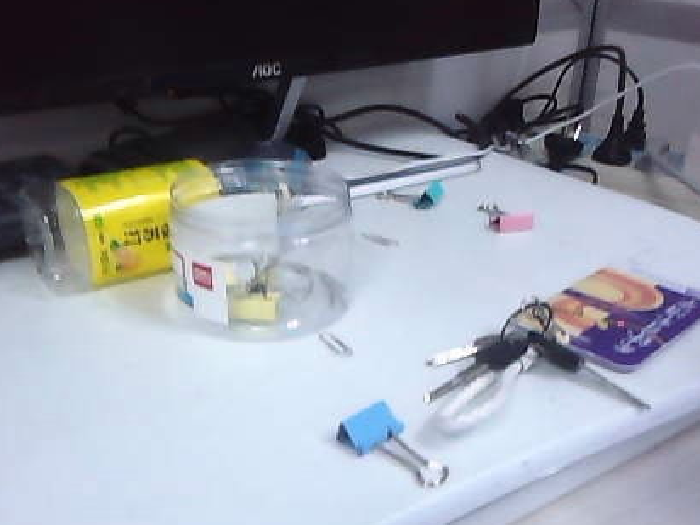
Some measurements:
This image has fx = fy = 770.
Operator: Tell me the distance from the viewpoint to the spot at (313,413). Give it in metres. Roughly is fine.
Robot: 0.34 m
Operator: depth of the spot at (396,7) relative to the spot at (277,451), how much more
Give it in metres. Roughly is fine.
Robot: 0.30 m
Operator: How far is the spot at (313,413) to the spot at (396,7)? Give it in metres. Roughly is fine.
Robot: 0.39 m
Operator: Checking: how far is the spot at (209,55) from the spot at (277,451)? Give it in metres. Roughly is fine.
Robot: 0.33 m
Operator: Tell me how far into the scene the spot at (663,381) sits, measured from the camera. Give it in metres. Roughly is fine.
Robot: 0.38 m
